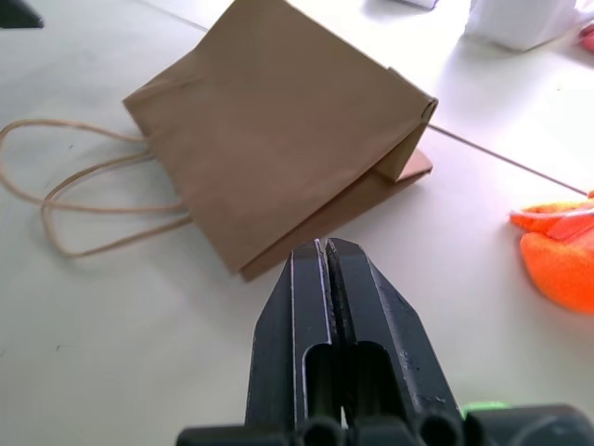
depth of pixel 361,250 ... 8.3 cm
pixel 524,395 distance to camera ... 17.8 cm
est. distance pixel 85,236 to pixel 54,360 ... 7.5 cm
